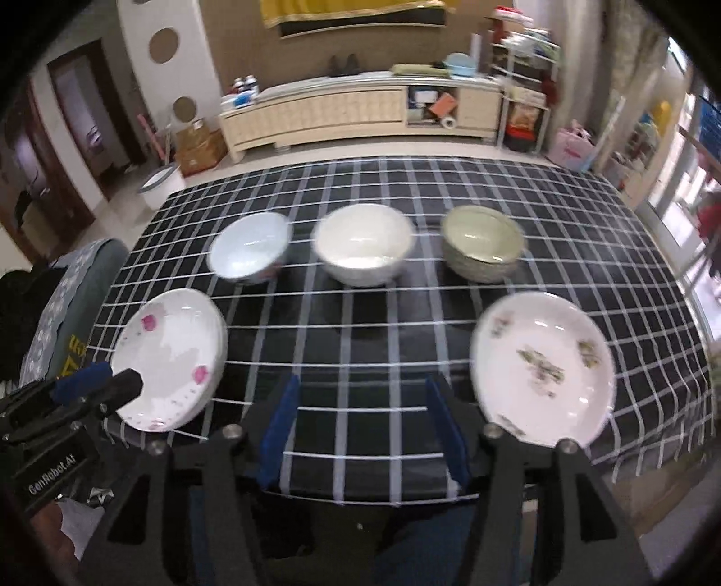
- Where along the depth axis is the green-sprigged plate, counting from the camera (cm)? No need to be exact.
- ~24cm.
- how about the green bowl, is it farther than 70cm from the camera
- No.
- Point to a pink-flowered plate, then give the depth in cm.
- (169, 359), 28cm
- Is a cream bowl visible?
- Yes.
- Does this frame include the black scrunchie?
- No.
